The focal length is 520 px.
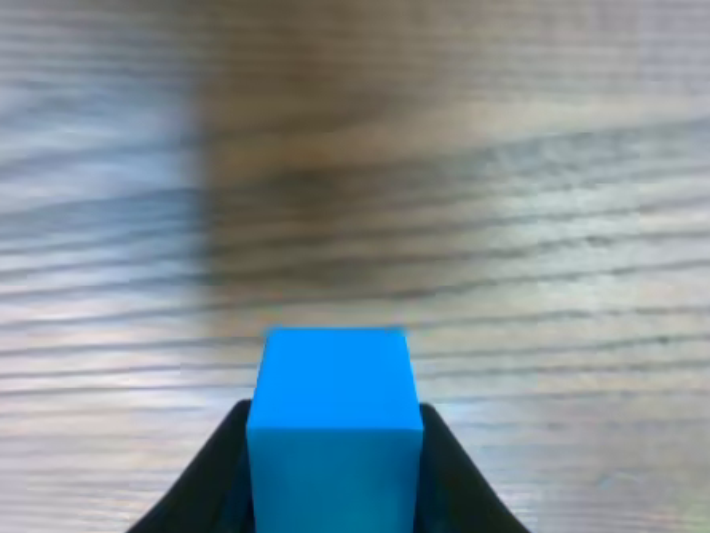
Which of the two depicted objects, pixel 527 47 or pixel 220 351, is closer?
pixel 527 47

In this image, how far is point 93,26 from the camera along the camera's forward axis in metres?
0.09

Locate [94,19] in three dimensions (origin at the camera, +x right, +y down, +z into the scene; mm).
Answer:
(-45, -43, 89)

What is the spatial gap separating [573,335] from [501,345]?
16mm

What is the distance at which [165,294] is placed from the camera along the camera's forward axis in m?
0.11

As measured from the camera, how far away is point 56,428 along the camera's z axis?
0.422 ft

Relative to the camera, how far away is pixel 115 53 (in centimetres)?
9.1

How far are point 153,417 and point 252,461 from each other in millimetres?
65

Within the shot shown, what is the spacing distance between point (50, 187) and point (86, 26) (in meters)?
0.03

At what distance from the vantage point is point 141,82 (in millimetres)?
93

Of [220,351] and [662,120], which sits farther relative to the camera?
[220,351]

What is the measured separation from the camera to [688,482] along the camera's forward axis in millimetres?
139

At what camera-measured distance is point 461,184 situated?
10.2 cm

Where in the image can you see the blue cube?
[334,402]

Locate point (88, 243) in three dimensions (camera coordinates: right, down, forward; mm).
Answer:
(-56, -5, 107)

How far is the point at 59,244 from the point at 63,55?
38mm

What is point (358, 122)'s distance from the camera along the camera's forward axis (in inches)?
3.81

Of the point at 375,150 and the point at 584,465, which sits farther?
the point at 584,465
